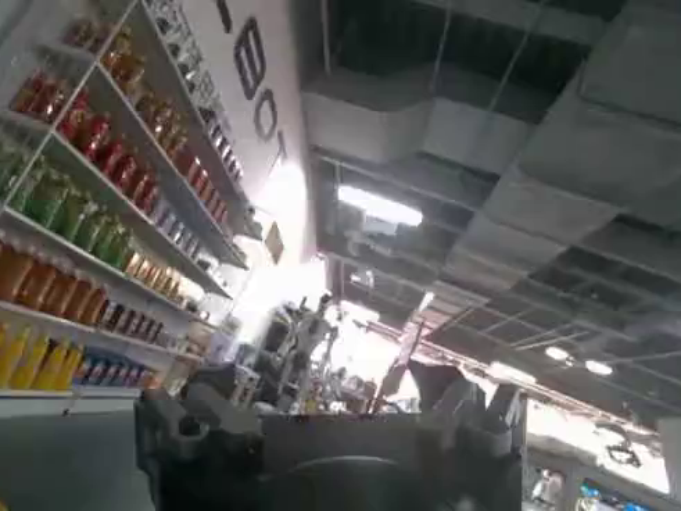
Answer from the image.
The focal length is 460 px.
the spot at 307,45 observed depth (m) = 4.88
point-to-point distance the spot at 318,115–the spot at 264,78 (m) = 1.59
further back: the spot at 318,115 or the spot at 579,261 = spot at 579,261
